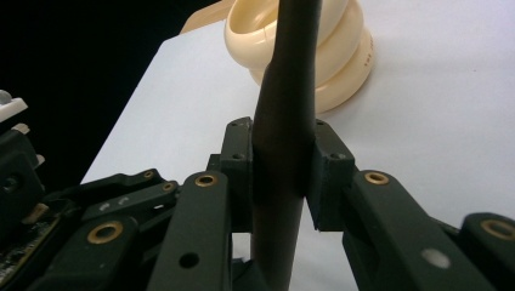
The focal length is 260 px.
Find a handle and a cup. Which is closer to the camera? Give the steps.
Handle: at (286, 121), depth ~ 8.3 cm
Cup: at (339, 55), depth ~ 18.9 cm
Depths: 8.3 < 18.9
Closer to the camera: handle
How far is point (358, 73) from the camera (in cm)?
20.9
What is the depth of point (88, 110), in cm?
87.6
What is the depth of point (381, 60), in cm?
22.9
